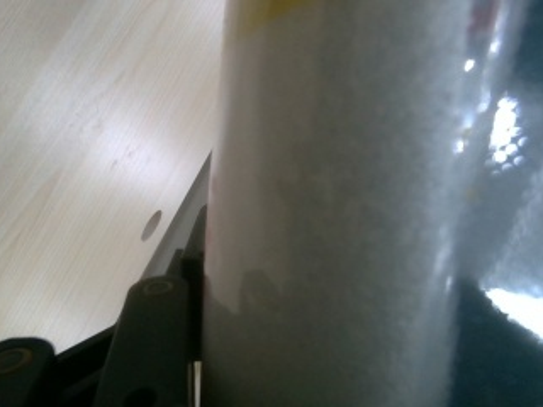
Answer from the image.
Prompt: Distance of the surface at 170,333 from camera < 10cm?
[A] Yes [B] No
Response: [A] Yes

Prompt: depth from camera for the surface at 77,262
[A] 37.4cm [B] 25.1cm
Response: [A] 37.4cm

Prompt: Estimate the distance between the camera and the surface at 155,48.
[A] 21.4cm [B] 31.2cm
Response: [B] 31.2cm

